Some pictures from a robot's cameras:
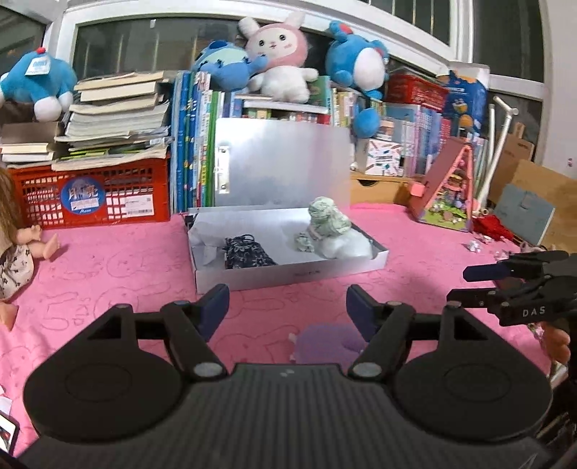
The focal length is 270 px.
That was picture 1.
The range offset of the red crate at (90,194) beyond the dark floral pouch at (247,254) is 6.0cm.
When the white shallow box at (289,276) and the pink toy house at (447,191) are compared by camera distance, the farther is the pink toy house.
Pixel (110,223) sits 47.1cm from the camera.
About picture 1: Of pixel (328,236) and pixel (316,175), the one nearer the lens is pixel (328,236).
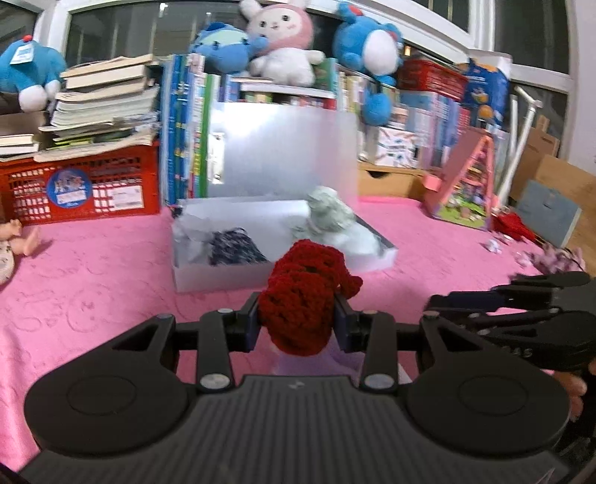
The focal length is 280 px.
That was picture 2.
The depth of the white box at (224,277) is 30.4cm.
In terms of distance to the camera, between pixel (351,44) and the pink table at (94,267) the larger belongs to pixel (351,44).
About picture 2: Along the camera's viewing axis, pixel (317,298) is 13.1cm out.
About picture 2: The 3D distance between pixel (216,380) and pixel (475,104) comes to 104.6cm.
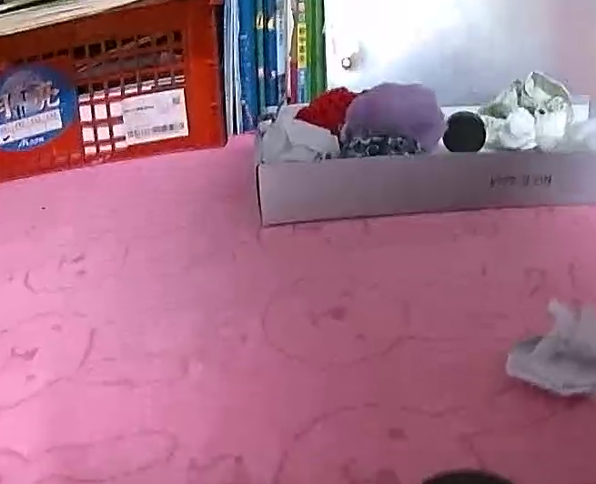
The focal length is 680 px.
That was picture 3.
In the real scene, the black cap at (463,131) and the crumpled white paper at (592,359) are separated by 32.3cm, point to point.
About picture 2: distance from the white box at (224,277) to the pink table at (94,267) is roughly 19.7cm
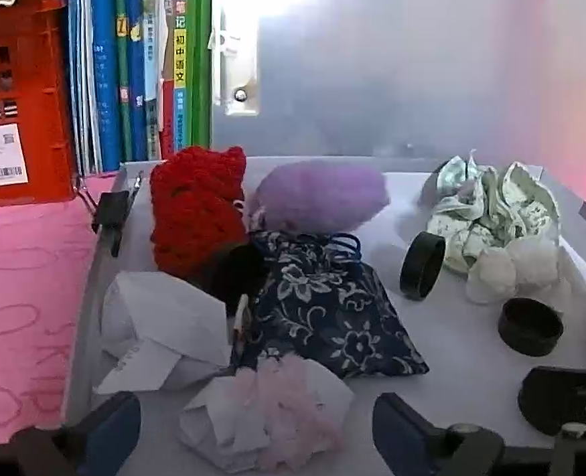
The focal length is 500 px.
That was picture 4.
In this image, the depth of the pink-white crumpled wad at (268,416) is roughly 16.3cm.
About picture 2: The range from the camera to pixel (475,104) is 73.8cm.
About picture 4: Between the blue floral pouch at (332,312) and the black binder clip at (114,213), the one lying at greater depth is the black binder clip.
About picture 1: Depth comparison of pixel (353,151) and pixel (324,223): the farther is pixel (353,151).
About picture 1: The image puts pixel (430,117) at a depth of 75.1cm.
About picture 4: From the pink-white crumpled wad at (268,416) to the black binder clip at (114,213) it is 13.8cm.
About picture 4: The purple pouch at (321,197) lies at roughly 24.6cm from the camera.
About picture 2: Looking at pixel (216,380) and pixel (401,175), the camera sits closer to pixel (216,380).
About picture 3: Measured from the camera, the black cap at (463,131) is 50.7cm away.
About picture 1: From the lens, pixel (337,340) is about 23.9cm away.
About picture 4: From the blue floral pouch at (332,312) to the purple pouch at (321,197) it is 6.9cm.
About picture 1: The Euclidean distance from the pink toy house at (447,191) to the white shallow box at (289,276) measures 54.8cm.
